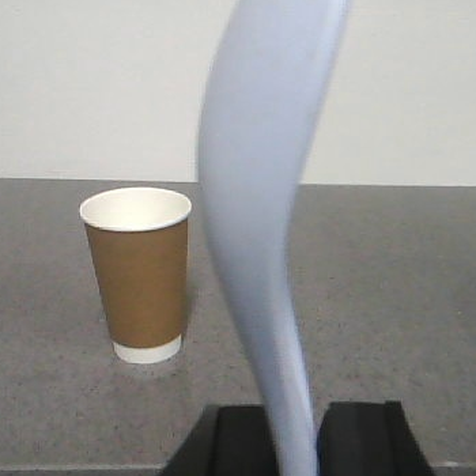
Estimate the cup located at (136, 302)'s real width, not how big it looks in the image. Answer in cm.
roughly 7 centimetres
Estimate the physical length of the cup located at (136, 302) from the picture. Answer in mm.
roughly 147 millimetres
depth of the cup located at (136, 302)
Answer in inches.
roughly 21 inches
